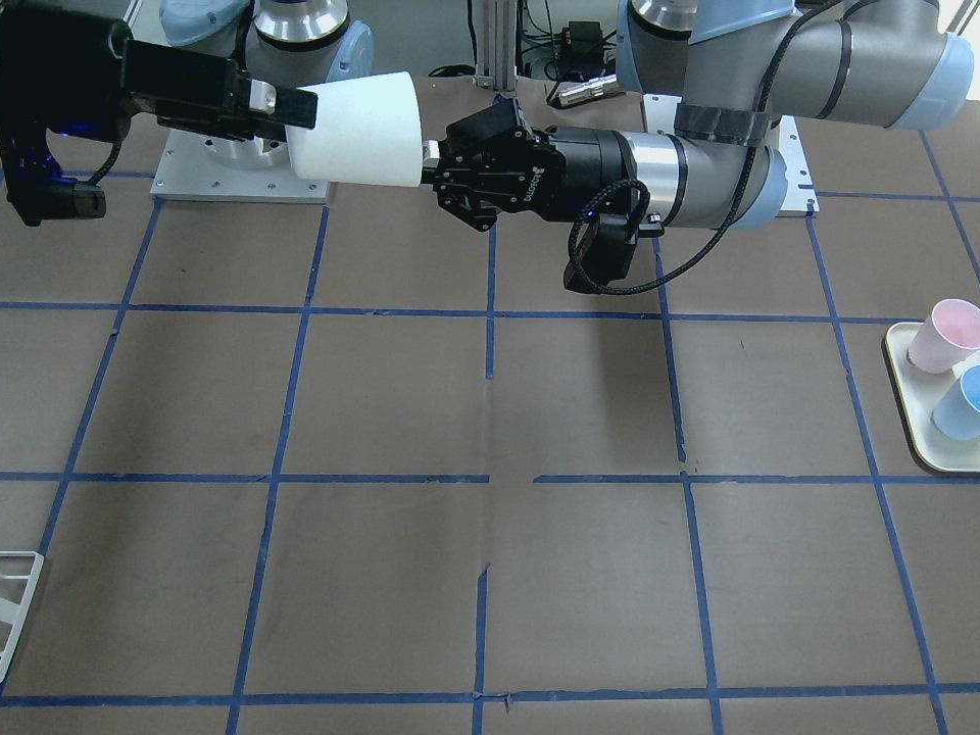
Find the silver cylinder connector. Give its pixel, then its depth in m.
(598, 87), 1.185 m
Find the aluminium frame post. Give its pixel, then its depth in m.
(496, 20), 1.092 m
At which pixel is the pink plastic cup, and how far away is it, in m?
(953, 329), 0.938 m
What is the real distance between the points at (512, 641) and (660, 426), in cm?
31.7
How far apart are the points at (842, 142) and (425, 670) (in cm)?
101.2
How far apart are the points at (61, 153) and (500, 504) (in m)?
0.876
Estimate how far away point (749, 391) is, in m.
0.930
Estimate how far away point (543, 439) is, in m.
0.883
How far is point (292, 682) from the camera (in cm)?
73.2
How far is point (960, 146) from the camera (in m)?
1.174
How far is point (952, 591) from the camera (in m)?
0.811
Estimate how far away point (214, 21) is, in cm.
88.2
